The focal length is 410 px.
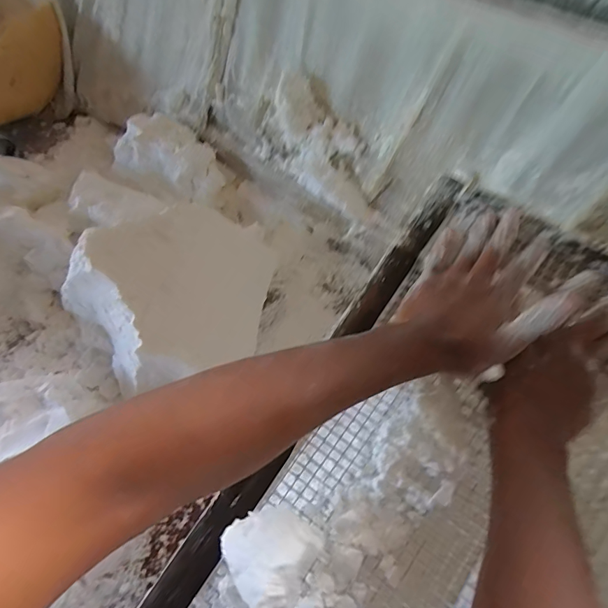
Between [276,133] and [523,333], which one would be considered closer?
[523,333]

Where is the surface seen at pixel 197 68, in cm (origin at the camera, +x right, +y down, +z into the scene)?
(-20.4, -45.2, 79.2)

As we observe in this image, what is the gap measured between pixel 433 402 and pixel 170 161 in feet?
2.088

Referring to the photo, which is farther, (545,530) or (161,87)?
(161,87)

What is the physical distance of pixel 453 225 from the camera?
1.411 ft

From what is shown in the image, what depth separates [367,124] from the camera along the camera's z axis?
698mm

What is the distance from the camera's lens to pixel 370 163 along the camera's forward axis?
0.693 metres

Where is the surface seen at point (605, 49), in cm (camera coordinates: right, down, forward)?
(34.7, -29.3, 47.6)

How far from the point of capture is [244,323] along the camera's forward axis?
2.117ft

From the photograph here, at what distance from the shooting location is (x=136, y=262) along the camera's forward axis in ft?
1.827

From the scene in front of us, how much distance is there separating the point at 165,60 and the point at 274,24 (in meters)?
0.251

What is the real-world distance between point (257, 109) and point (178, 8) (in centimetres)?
24.4

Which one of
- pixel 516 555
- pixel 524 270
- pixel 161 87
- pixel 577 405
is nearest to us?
pixel 516 555

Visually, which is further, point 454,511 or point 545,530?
point 454,511

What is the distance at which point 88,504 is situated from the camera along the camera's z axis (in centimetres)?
20.4

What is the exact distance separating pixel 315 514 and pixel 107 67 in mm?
979

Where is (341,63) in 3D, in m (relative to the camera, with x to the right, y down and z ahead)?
(0.060, -0.387, 0.664)

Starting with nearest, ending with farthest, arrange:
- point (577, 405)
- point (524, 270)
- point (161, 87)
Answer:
point (577, 405) < point (524, 270) < point (161, 87)

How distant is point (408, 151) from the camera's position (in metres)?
0.651

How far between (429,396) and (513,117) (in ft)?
1.394

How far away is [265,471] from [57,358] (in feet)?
1.557

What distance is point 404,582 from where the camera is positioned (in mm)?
328

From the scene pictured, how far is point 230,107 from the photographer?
0.796 meters
